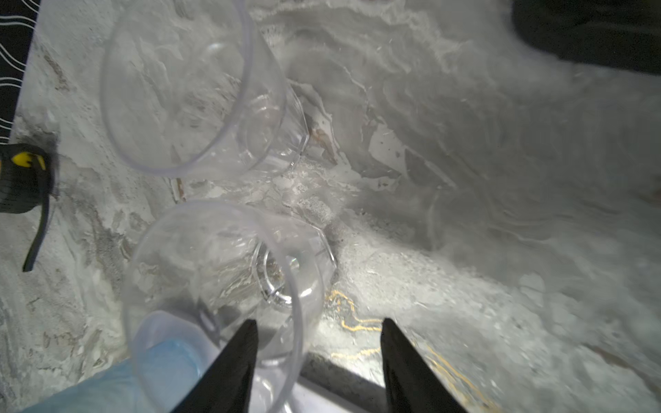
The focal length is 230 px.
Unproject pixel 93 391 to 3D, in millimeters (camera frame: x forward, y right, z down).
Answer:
(136, -134, 105)

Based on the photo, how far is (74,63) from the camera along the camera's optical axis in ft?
0.833

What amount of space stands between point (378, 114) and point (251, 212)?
11.5 cm

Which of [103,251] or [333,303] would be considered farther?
[103,251]

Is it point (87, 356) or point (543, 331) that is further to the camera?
point (87, 356)

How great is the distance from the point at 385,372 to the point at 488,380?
87 millimetres

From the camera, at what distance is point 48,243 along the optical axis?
9.87 inches

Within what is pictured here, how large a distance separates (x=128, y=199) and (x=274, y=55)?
0.608ft

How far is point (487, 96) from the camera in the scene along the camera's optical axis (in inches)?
5.53

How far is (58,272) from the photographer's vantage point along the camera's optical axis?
0.800ft

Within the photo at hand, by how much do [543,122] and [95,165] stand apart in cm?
37.2

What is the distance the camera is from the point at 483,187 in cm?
13.9

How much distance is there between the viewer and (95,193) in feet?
0.767

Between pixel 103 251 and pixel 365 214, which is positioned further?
pixel 103 251

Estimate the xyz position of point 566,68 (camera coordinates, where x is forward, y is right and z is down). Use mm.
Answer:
(130, 139, -70)

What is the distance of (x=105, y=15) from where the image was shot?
244 mm

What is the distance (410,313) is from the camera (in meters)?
0.147

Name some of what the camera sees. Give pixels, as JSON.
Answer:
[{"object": "clear glass", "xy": [221, 272]}]
